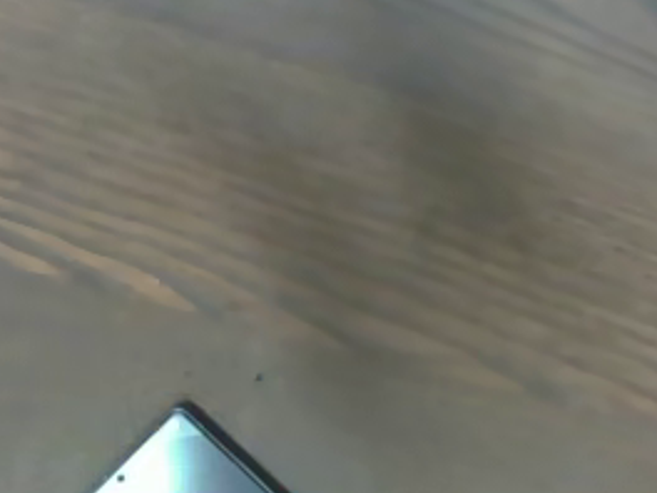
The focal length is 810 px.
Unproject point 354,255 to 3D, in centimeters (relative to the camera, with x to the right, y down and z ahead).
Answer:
(1.4, 0.5, 40.0)

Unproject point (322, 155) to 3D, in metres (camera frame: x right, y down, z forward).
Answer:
(-0.002, -0.045, 0.418)

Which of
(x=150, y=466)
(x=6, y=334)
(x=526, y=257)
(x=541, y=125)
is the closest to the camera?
(x=150, y=466)

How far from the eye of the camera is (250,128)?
42.0 centimetres

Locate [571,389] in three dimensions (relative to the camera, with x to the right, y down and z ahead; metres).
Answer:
(0.120, 0.070, 0.385)

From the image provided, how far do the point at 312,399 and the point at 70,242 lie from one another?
0.13 m

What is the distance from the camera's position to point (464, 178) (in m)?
0.42

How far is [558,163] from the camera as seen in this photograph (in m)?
0.43

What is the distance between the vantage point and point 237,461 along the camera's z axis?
1.155 feet

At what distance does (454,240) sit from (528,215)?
1.70 inches

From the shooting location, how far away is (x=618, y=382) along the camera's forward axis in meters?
0.39

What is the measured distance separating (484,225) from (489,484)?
130mm

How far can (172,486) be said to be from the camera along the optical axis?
349 mm

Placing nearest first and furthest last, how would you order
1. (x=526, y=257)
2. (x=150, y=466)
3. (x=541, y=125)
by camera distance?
(x=150, y=466)
(x=526, y=257)
(x=541, y=125)

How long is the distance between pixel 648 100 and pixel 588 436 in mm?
194

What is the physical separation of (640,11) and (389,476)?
0.30 metres

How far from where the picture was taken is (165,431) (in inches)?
13.98

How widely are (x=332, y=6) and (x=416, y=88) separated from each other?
0.212ft

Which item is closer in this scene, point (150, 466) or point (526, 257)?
point (150, 466)

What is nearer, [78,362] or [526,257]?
[78,362]

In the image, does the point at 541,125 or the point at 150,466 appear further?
the point at 541,125

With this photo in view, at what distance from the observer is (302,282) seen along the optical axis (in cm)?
39.3

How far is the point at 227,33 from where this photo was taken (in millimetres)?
438
